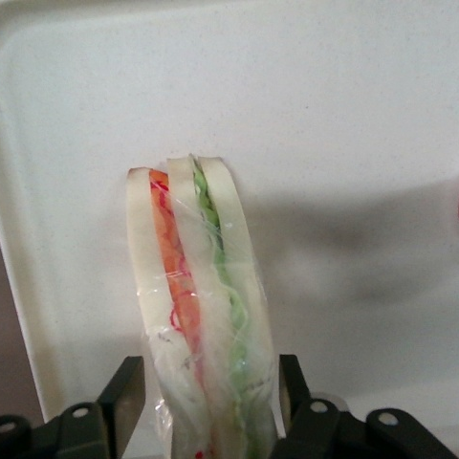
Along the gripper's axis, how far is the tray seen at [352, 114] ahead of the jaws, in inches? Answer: Looks like 1.2 inches.
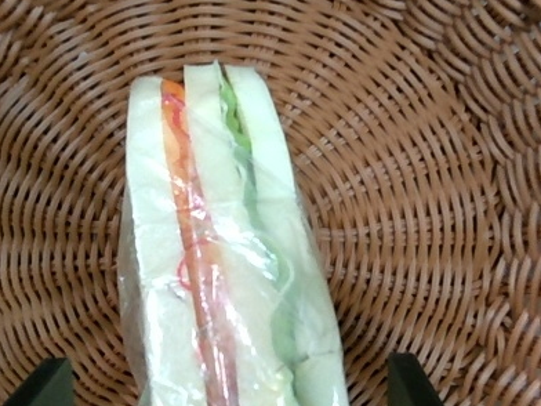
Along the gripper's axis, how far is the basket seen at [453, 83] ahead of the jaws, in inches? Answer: Looks like 2.4 inches.
